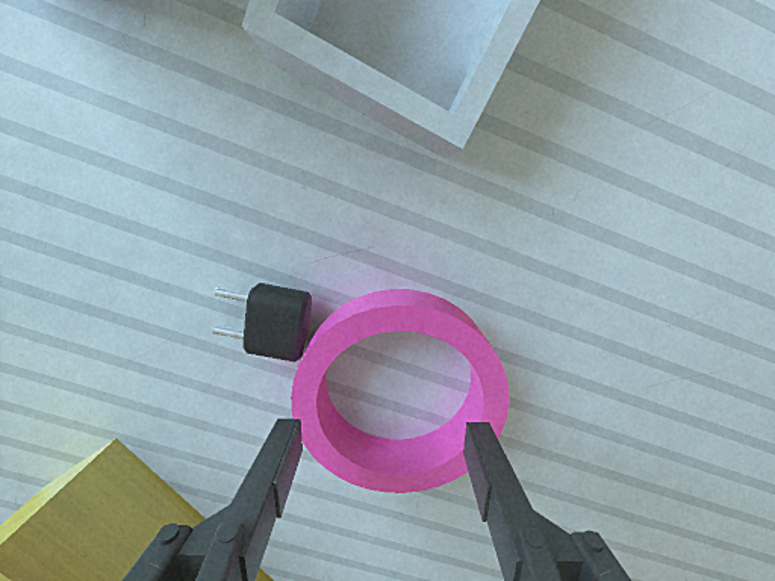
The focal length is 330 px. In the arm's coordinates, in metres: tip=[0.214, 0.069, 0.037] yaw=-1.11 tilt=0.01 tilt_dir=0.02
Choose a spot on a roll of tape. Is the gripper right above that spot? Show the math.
Roll of tape: pixel (395, 454)
Where the gripper would land: (383, 377)
Gap right in the image ~ 0.006 m
Gap up in the image ~ -0.039 m
Image right, in the arm's axes = (cos(yaw), sin(yaw)) = (cos(-1.11), sin(-1.11)) = (0.445, -0.896)
Image up, in the arm's axes = (-sin(yaw), cos(yaw)) = (0.896, 0.445)
Move = gap right * image right + gap up * image up = 0.006 * (0.445, -0.896) + (-0.039) * (0.896, 0.445) = (-0.032, -0.023) m
New position = tip + move = (0.214, 0.069) + (-0.032, -0.023) = (0.182, 0.046) m
Distance to move = sqrt((-0.032)**2 + (-0.023)**2) = 0.039 m
Lined up (within 0.02 m)? 0.039 >= 0.02, so no
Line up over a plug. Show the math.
Plug: pixel (271, 321)
Where the gripper would land: (383, 377)
Gap right in the image ~ -0.051 m
Gap up in the image ~ 0.037 m
Image right, in the arm's axes = (cos(yaw), sin(yaw)) = (cos(-1.11), sin(-1.11)) = (0.445, -0.896)
Image up, in the arm's axes = (-sin(yaw), cos(yaw)) = (0.896, 0.445)
Move = gap right * image right + gap up * image up = -0.051 * (0.445, -0.896) + 0.037 * (0.896, 0.445) = (0.010, 0.062) m
New position = tip + move = (0.214, 0.069) + (0.010, 0.062) = (0.224, 0.131) m
Distance to move = sqrt(0.010**2 + 0.062**2) = 0.063 m
Already lined up (within 0.02 m)? 0.063 >= 0.02, so no
